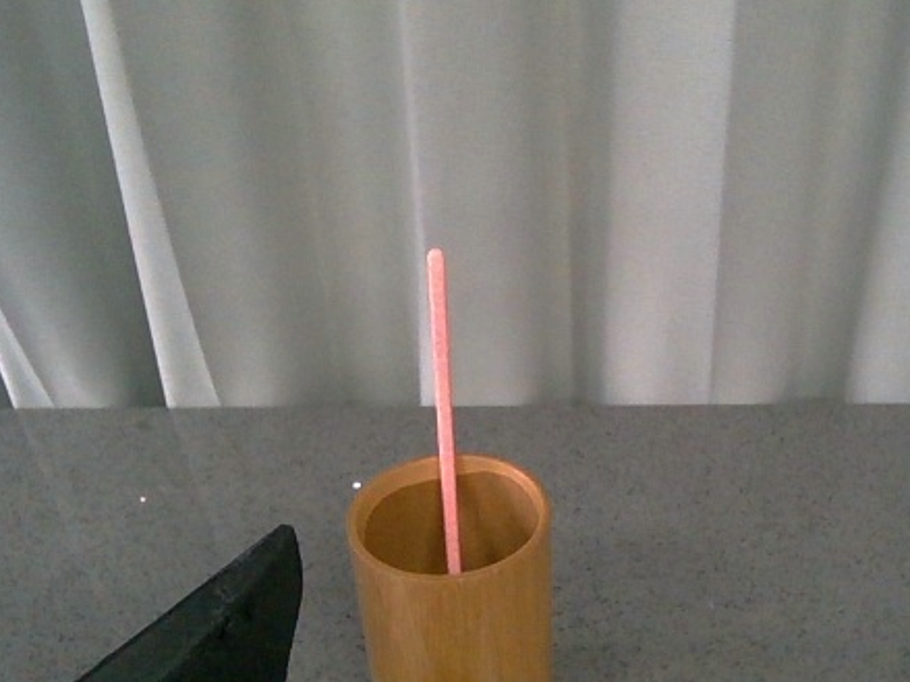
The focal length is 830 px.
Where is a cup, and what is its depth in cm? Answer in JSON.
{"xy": [457, 643], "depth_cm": 32.1}
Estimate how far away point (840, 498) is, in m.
0.550
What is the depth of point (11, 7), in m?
0.522
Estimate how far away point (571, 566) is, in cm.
49.5
